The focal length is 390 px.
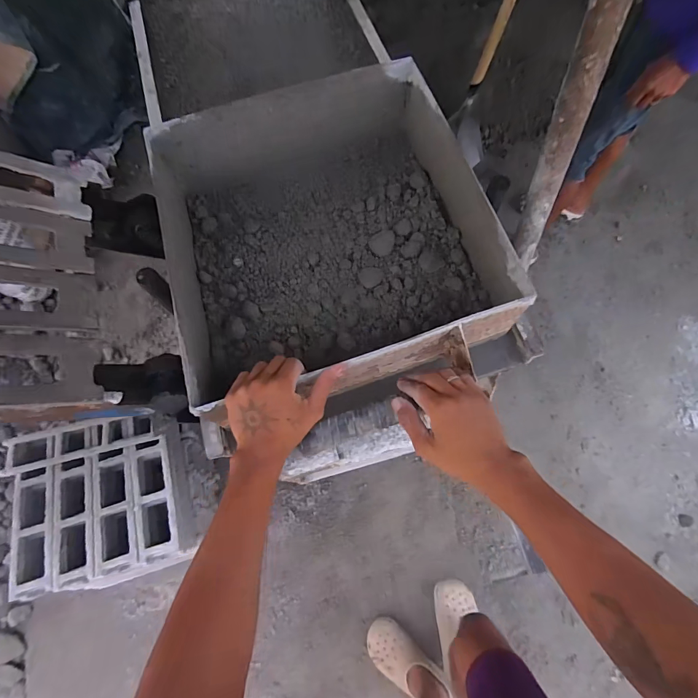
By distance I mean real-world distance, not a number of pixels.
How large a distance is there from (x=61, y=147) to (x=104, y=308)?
4.108 feet

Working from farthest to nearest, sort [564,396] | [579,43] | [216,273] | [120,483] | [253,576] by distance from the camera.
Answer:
[564,396] → [120,483] → [216,273] → [579,43] → [253,576]

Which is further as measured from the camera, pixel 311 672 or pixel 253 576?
pixel 311 672

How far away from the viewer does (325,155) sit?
75.5cm

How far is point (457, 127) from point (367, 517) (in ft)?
5.225

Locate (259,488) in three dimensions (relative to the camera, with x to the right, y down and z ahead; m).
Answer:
(-0.091, 0.142, 0.401)

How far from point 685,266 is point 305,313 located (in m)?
1.840

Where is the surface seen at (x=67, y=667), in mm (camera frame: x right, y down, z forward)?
(-948, 1072, 1326)

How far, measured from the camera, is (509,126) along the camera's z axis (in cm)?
189.2

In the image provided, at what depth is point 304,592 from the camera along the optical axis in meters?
1.254

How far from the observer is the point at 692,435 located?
138.7 centimetres

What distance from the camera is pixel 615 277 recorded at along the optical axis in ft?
5.401

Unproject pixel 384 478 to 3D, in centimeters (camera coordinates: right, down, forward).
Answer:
(11.6, 42.7, 129.5)

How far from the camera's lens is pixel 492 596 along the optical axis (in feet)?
4.014

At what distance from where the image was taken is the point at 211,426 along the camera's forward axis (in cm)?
56.0

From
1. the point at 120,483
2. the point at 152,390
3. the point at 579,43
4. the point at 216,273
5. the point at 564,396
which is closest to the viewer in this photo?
the point at 579,43

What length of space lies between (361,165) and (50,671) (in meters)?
1.816

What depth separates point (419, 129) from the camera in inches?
28.09

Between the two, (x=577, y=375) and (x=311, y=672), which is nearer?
(x=311, y=672)

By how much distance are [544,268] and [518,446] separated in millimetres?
758

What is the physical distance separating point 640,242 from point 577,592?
1.828 m

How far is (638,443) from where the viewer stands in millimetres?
1388

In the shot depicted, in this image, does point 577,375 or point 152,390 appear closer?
point 152,390
